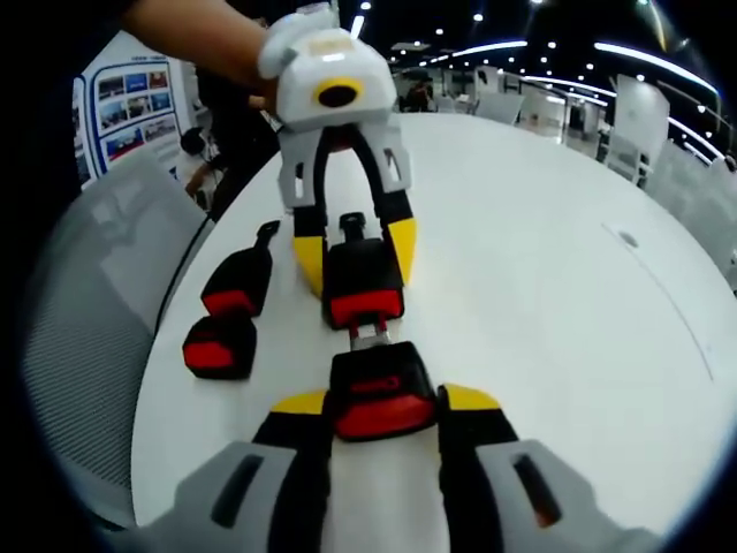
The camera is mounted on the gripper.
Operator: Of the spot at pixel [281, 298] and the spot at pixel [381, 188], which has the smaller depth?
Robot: The spot at pixel [381, 188]
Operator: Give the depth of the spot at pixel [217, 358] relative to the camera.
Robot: 12.3 centimetres
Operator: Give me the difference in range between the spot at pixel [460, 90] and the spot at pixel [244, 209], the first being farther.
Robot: 395.3 centimetres
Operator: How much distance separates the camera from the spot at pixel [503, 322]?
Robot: 15.3 centimetres
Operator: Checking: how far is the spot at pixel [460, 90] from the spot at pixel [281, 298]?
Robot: 658.3 centimetres
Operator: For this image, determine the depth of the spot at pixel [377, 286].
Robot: 14.6 centimetres
